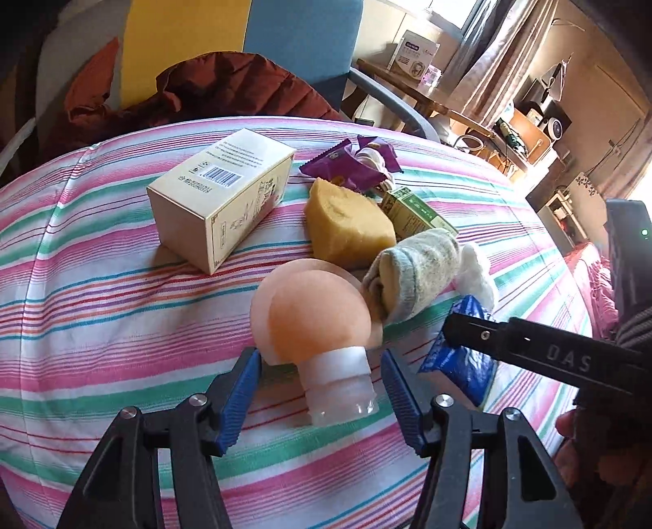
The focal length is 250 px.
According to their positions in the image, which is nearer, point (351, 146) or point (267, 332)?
point (267, 332)

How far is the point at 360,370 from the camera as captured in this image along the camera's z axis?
0.371 feet

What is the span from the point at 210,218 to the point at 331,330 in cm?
8.4

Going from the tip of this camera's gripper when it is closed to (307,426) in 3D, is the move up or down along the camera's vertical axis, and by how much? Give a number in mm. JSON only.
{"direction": "down", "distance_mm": 45}

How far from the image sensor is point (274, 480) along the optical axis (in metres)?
0.103

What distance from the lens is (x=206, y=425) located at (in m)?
0.066

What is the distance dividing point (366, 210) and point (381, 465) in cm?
18.0

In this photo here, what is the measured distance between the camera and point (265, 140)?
165 mm

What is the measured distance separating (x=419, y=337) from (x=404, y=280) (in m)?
0.063

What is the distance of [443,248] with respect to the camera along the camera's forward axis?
0.156m

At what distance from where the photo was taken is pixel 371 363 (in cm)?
15.5

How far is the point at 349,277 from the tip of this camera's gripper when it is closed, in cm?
4.6

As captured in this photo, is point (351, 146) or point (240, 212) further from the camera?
point (351, 146)

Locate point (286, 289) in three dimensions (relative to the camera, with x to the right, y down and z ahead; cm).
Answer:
(-1.7, 0.3, 12.9)

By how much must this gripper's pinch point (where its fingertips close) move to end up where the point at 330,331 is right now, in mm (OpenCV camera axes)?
(5, -12, -12)

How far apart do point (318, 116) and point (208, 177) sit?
381mm

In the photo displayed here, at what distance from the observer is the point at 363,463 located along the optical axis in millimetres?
119

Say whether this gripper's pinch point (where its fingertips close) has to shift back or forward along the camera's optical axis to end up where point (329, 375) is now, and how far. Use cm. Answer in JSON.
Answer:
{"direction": "back", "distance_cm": 2.1}

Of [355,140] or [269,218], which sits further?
[355,140]

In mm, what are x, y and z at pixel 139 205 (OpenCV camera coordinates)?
(-152, -66, 163)

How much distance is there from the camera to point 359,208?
182 millimetres

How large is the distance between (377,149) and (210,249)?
0.216 m

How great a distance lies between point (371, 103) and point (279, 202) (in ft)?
4.380

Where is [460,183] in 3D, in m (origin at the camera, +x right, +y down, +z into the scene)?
(0.234, -0.169, 0.346)

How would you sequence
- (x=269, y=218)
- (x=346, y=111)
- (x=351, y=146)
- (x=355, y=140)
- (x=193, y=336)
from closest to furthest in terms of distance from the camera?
(x=193, y=336)
(x=269, y=218)
(x=351, y=146)
(x=355, y=140)
(x=346, y=111)

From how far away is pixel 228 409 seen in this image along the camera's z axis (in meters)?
0.074

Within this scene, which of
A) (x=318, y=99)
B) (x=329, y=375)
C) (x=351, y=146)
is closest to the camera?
(x=329, y=375)
